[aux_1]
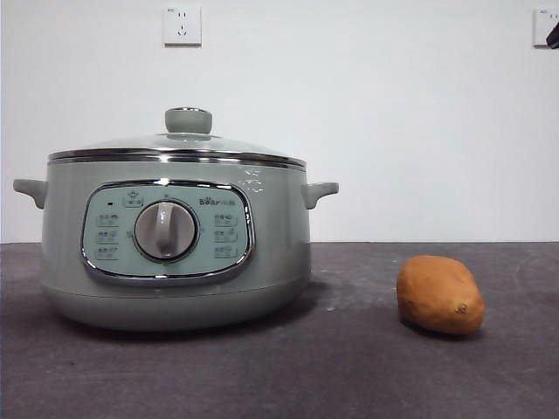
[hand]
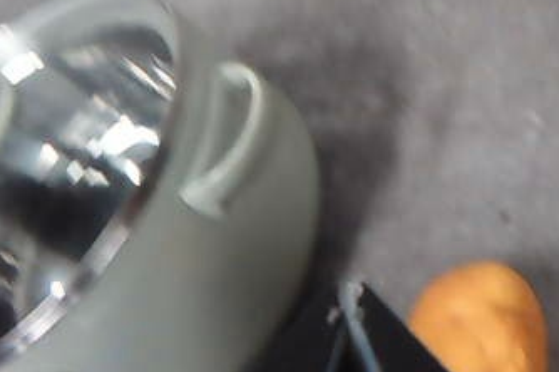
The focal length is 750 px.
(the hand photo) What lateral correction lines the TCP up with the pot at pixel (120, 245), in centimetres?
9.7 centimetres left

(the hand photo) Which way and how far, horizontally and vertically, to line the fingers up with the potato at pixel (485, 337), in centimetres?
5.6 centimetres right, then 10.5 centimetres down

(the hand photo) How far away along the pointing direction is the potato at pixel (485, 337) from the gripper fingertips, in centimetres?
about 14.2 centimetres

